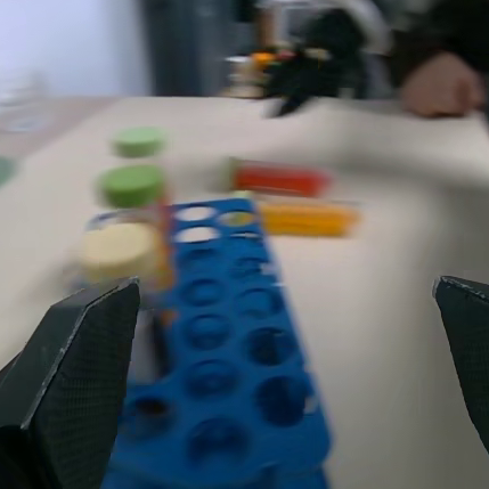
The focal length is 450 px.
[request] distance camera the cap at 135,143
[reply] Roughly 11.5 inches from the viewpoint.
[request] Report the longest visible dimension of the cap at 135,143.
[reply] Looks like 1.3 inches.
